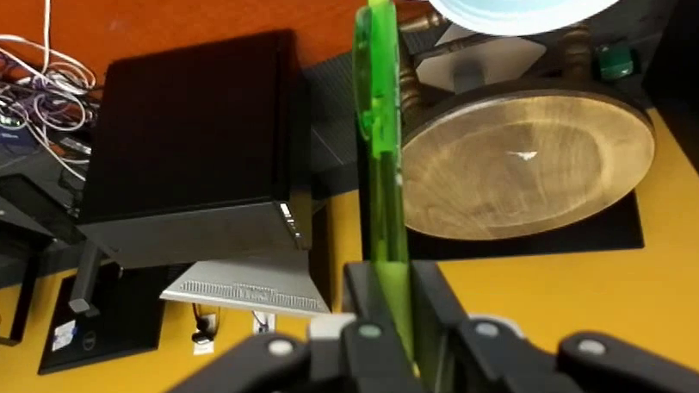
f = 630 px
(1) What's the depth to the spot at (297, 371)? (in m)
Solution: Around 0.114 m.
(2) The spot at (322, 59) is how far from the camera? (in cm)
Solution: Around 151.9 cm.
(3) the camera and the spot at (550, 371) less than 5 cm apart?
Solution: No.
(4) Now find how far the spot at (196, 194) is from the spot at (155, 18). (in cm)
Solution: Around 44.4 cm.
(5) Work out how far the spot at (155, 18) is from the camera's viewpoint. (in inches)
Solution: Around 54.7 in.
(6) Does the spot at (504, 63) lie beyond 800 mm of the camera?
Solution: Yes.
